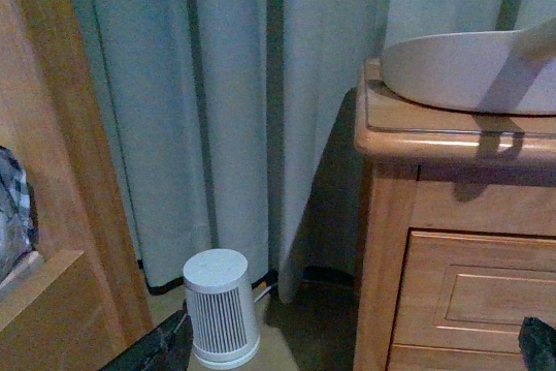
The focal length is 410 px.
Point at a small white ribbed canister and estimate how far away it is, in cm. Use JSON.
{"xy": [221, 310], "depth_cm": 71.3}
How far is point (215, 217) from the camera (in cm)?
84.0
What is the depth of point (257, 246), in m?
0.852
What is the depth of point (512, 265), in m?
0.394
